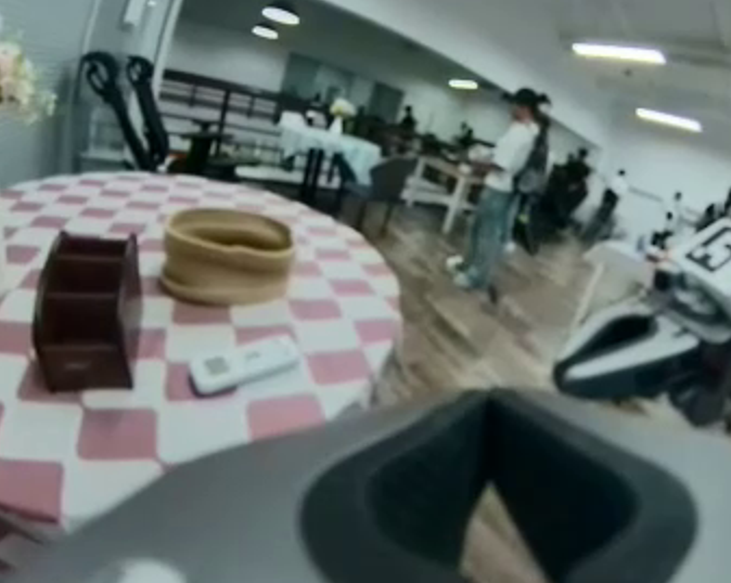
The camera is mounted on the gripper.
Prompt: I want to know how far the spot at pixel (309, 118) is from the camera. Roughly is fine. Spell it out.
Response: Three hundred twenty-two centimetres

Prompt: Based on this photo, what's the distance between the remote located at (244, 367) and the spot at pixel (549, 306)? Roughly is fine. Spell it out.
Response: Two hundred seventy centimetres

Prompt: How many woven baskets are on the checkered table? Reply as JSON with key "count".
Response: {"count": 1}

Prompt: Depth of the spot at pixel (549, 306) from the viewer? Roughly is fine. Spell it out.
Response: Two hundred fifty-one centimetres

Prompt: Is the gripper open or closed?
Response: It looks closed at the tips

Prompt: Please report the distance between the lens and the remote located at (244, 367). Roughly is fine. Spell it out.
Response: Forty-two centimetres

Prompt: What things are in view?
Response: A round table with a checkered cloth holds a dark brown organizer, a tan basket and a white remote, with flowers, chairs, other tables, people and robotic equipment around the room.

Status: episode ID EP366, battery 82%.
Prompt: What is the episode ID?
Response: EP366

